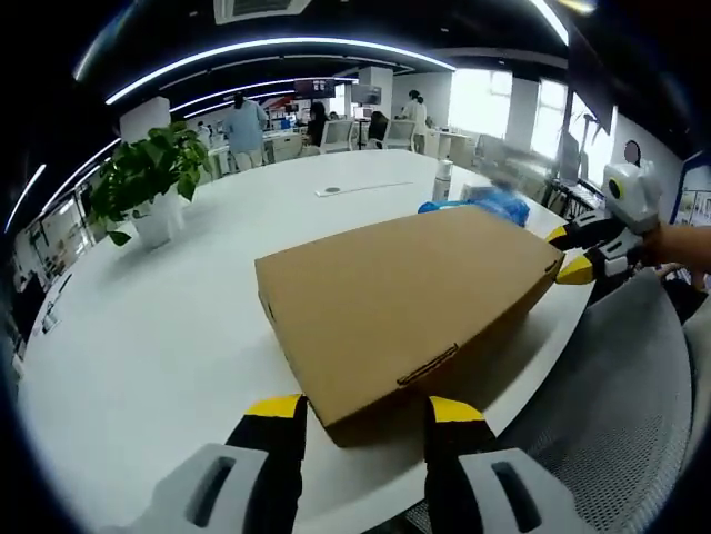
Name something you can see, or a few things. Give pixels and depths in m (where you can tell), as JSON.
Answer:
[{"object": "white table", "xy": [167, 323], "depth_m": 0.241}, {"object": "potted plant", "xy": [150, 184]}, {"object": "closed brown cardboard shoe box", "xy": [400, 300], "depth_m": 0.134}]

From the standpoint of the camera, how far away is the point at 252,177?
0.749m

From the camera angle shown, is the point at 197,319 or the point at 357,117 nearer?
the point at 197,319

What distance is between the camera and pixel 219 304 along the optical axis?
272 mm

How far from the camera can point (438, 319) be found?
124mm

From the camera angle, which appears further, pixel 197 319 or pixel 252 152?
pixel 252 152

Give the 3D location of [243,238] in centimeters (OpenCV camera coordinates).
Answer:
(-23.6, -9.9, 39.9)

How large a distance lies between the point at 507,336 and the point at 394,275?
0.186 meters

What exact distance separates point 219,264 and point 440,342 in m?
0.372

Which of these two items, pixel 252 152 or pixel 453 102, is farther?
pixel 453 102

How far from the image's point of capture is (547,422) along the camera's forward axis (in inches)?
6.20

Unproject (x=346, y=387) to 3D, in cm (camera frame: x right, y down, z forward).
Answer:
(-0.9, 4.3, 9.7)

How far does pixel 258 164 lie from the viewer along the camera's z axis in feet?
7.477

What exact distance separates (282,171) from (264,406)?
2.938ft

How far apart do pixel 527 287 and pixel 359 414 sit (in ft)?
0.511

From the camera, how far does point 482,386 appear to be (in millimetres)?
197

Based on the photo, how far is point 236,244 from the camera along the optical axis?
1.261 ft

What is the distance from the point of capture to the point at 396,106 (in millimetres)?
4494
